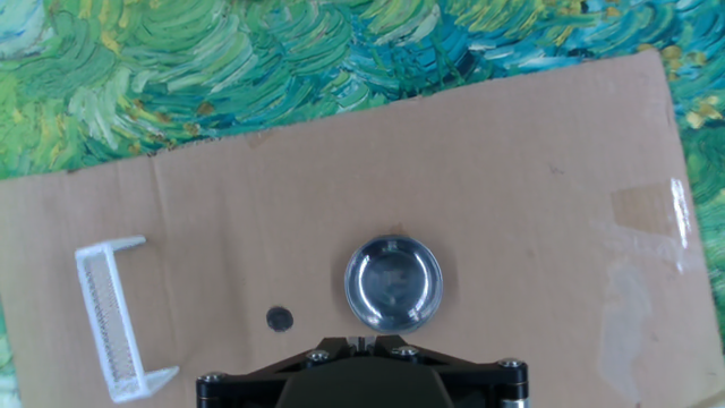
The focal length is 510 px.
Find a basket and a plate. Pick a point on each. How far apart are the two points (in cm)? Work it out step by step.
Basket: at (113, 320), depth ≈ 38.8 cm
Plate: at (393, 283), depth ≈ 41.3 cm
Difference across the image ≈ 21.4 cm
Depth difference = 41.3 - 38.8 = 2.5 cm
Straight-line distance = sqrt(difference across the image^2 + depth difference^2) = sqrt(21.4^2 + 2.5^2) = 21.5 cm
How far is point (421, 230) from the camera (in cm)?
42.7
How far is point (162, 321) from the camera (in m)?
0.434
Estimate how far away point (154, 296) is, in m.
0.435
